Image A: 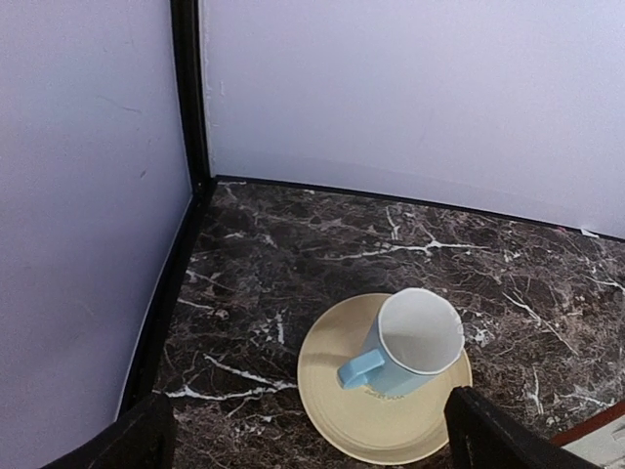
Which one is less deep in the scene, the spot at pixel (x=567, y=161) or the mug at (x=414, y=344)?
The mug at (x=414, y=344)
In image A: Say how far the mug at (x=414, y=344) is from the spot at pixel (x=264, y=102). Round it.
Around 15 in
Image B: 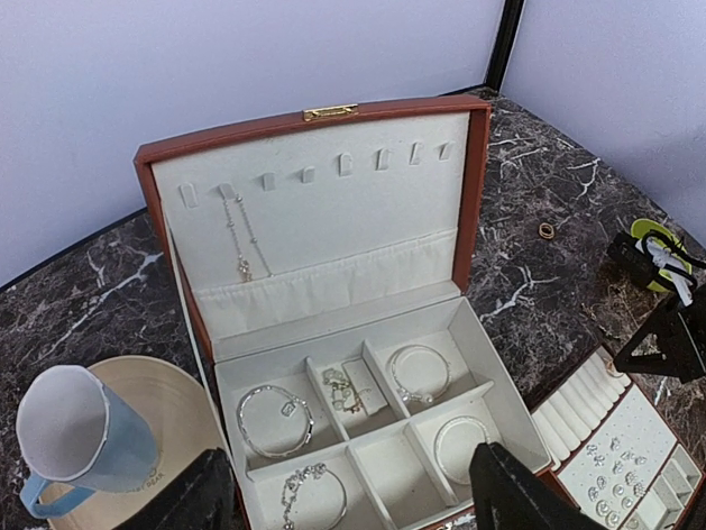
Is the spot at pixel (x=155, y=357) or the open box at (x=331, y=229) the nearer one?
The open box at (x=331, y=229)
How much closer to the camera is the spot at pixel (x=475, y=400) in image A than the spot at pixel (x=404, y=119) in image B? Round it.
6 in
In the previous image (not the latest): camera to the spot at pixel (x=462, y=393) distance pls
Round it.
Around 3 in
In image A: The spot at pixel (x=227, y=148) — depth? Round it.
Around 21 in
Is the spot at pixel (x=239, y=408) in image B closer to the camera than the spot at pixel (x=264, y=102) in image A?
Yes
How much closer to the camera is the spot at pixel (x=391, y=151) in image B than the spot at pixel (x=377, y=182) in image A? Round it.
12 in
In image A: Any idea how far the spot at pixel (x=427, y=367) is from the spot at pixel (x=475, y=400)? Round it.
Around 9 in
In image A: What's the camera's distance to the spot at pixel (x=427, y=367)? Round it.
Around 11 in
